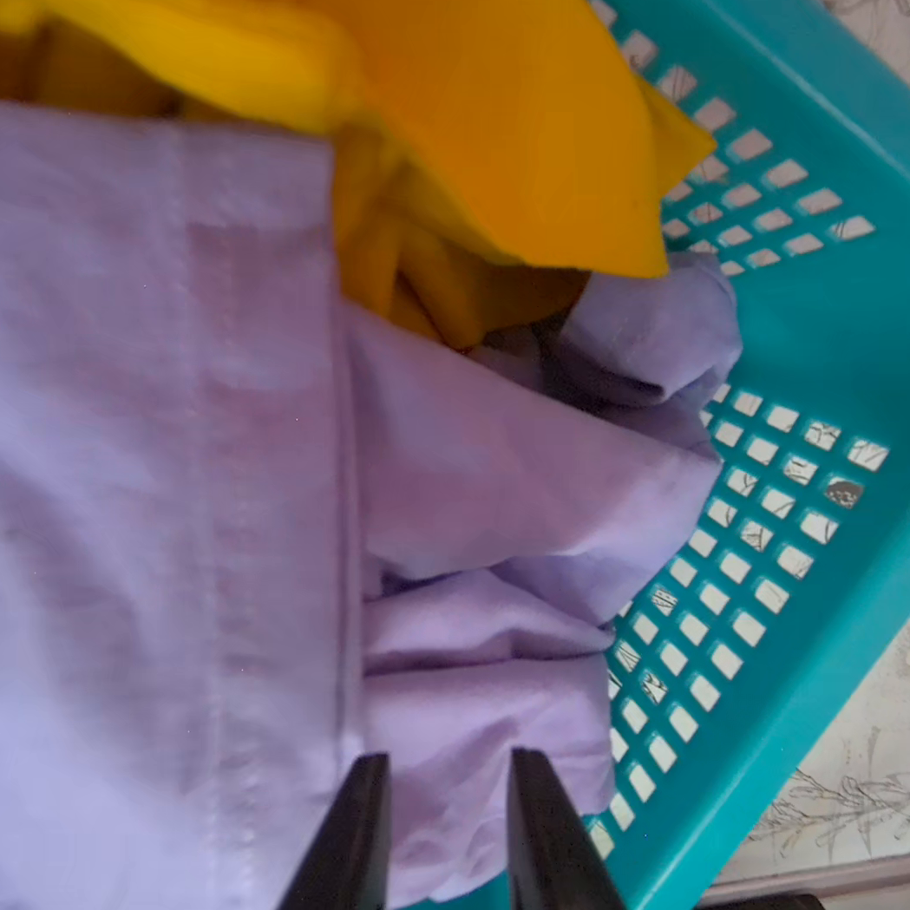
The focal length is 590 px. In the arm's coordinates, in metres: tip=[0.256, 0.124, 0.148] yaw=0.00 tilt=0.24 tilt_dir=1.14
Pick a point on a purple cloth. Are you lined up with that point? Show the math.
Purple cloth: at (94, 536)
Where the gripper would land: (435, 659)
Gap right in the picture ≈ -0.056 m
Gap up in the picture ≈ 0.037 m
Picture right, in the arm's axes = (cos(yaw), sin(yaw)) = (cos(0.00), sin(0.00)) = (1.000, 0.000)
Picture up, in the arm's axes = (-sin(yaw), cos(yaw)) = (0.000, 1.000)
Move = gap right × picture right + gap up × picture up = -0.056 × (1.000, 0.000) + 0.037 × (0.000, 1.000) = (-0.056, 0.037) m
Goal = tip + move = (0.256, 0.124) + (-0.056, 0.037) = (0.200, 0.161) m
Length of the move = √((-0.056)² + 0.037²) = 0.067 m
Lined up (within 0.02 m)? 0.067 ≥ 0.02, so no
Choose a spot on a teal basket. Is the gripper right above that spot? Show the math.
Teal basket: at (899, 272)
Where the gripper would land: (435, 659)
Gap right in the picture ≈ 0.111 m
Gap up in the picture ≈ 0.078 m
Picture right, in the arm's axes = (cos(yaw), sin(yaw)) = (cos(0.00), sin(0.00)) = (1.000, 0.000)
Picture up, in the arm's axes = (-sin(yaw), cos(yaw)) = (0.000, 1.000)
Move = gap right × picture right + gap up × picture up = 0.111 × (1.000, 0.000) + 0.078 × (0.000, 1.000) = (0.111, 0.078) m
Goal = tip + move = (0.256, 0.124) + (0.111, 0.078) = (0.367, 0.202) m
Length of the move = √(0.111² + 0.078²) = 0.136 m
Lined up (within 0.02 m)? 0.136 ≥ 0.02, so no
